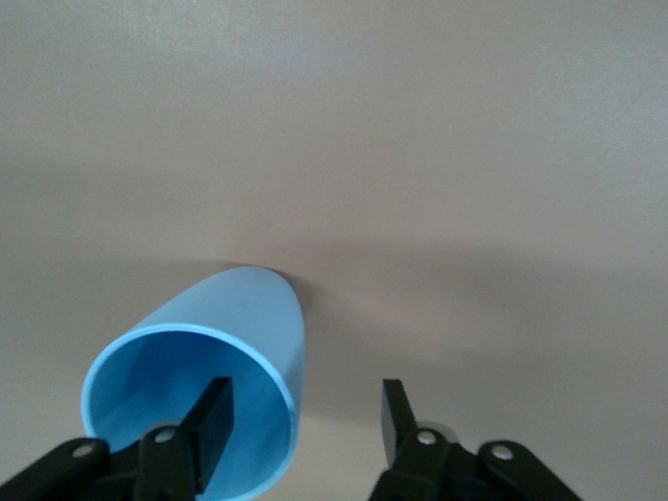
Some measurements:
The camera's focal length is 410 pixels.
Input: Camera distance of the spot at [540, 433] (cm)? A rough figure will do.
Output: 26 cm
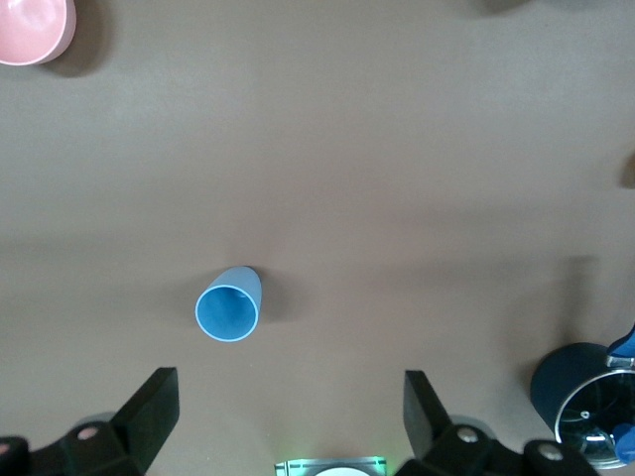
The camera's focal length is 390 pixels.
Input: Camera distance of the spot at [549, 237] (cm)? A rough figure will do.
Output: 57 cm
